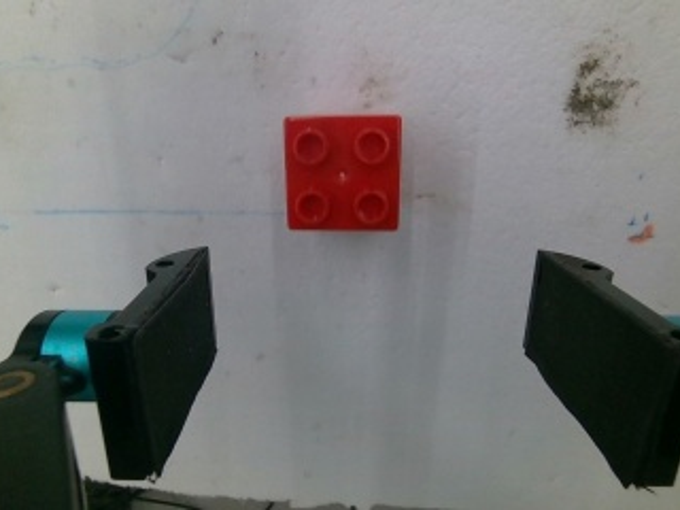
Camera-to-point <598, 103> range?
about 15.5cm
Could you tell me how far apart point <24, 105> and point <353, 268> really are?
about 13.4cm
how far away is point <353, 268> from the camera in this shot
about 17.5cm
Has point <581, 304> got more than 20cm of space between it and the camera? Yes or no?
no
Camera distance of point <24, 105>?
about 16.3cm
